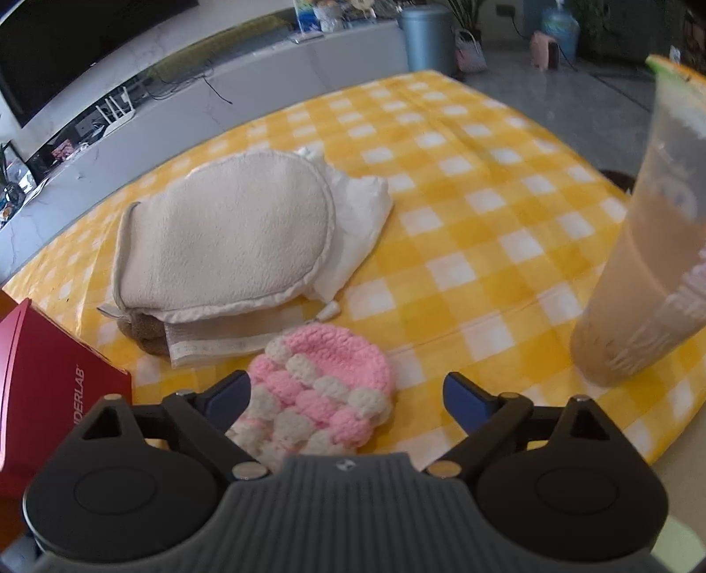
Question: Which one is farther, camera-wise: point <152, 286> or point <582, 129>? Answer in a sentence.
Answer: Point <582, 129>, it's more distant.

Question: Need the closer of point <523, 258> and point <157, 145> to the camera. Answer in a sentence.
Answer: That would be point <523, 258>.

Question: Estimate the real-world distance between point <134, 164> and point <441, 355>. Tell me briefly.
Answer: 1.741 metres or so.

